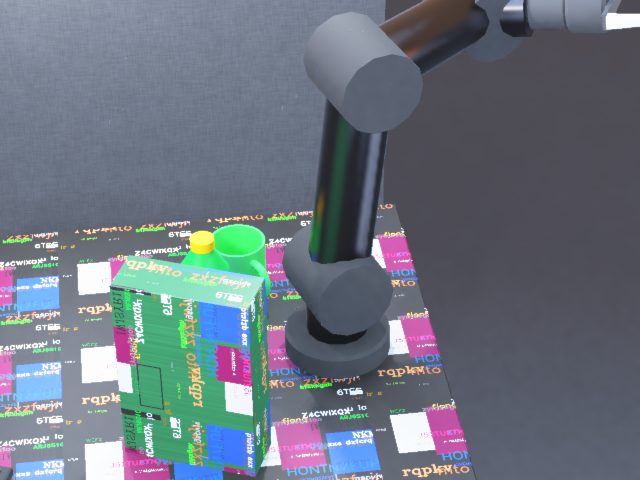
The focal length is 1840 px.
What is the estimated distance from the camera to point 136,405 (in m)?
2.117

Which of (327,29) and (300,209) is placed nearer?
(327,29)

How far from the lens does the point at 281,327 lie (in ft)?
7.732

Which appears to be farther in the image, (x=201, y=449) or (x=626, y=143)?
(x=626, y=143)

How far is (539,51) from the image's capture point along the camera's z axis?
438.2 cm

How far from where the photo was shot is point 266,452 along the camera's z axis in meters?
2.158

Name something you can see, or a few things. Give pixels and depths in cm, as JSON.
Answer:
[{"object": "box", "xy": [192, 364], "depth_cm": 205.5}]

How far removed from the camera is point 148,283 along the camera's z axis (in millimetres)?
2026

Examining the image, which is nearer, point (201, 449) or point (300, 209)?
point (201, 449)

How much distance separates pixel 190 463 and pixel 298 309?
0.281m

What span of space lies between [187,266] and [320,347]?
0.922 feet

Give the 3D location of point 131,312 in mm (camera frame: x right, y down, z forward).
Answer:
(-209, 80, 2037)

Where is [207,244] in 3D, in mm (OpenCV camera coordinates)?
(-137, 5, 2241)

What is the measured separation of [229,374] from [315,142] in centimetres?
72.9

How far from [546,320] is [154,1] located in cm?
128.8

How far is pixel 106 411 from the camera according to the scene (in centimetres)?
222.6

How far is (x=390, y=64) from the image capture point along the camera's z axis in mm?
2047

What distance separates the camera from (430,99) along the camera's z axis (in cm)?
420.8
